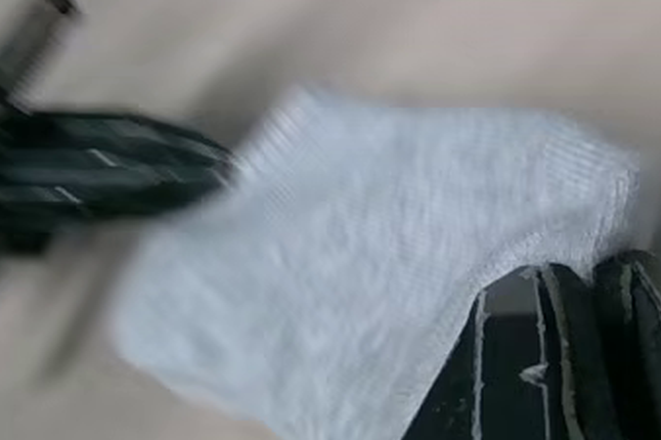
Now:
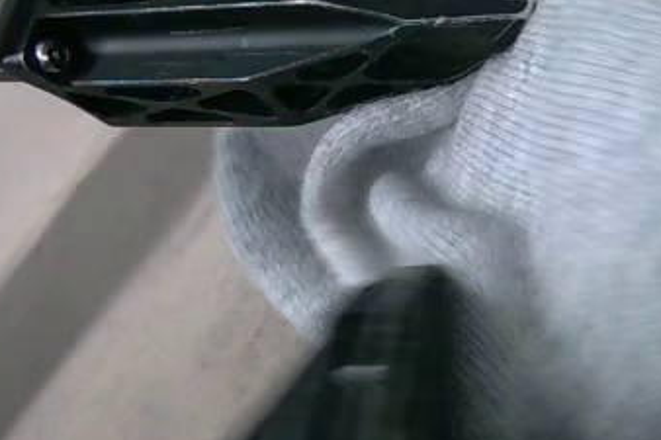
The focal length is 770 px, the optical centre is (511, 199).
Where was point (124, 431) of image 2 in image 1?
out of view
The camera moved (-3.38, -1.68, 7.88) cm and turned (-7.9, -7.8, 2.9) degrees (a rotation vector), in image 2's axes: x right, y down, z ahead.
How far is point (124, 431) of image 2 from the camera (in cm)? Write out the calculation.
Same point in image 1: out of view, so can't triangulate
Depth ≈ 17.8 cm
